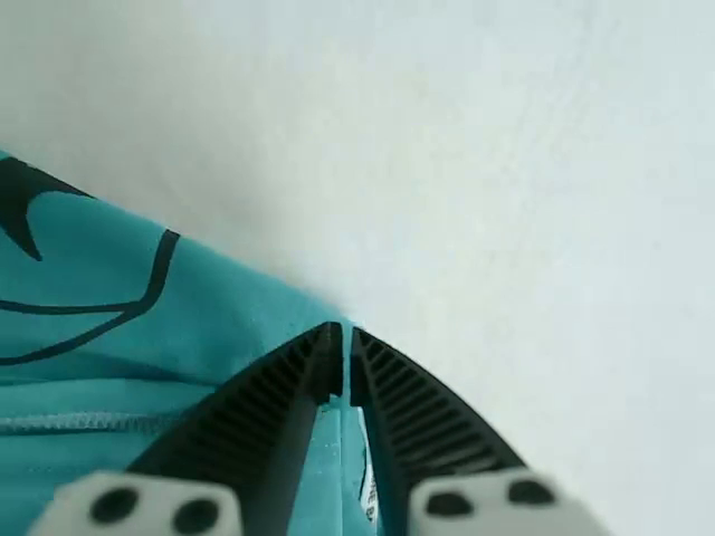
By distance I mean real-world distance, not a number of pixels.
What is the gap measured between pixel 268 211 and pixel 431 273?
0.062 m

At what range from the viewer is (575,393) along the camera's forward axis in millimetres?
198

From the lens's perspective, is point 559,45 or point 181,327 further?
point 559,45

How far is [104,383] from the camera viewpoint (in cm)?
15.0

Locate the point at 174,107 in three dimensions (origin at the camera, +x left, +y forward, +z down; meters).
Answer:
(0.062, 0.161, -0.051)

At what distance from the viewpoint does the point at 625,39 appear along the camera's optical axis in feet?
0.653

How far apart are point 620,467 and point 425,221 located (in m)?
0.128

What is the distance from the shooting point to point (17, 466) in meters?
0.144

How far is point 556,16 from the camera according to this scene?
192mm

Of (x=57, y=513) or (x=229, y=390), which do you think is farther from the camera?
(x=229, y=390)

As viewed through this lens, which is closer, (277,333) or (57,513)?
(57,513)

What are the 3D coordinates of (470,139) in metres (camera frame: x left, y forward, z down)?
(-0.038, 0.185, -0.048)

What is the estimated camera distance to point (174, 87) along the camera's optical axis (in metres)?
0.161

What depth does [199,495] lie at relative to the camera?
0.073 meters

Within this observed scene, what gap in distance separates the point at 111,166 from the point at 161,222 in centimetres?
2.2

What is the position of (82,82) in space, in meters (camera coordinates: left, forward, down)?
(0.088, 0.155, -0.057)

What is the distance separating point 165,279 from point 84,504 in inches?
3.52

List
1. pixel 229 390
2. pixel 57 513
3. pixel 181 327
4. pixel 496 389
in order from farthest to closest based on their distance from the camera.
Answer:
pixel 496 389
pixel 181 327
pixel 229 390
pixel 57 513

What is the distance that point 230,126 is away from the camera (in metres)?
0.165

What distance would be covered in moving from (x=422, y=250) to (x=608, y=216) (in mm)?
78

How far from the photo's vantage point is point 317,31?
0.171m

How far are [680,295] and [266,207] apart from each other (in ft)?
0.559

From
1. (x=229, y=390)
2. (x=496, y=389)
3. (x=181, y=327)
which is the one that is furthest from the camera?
(x=496, y=389)
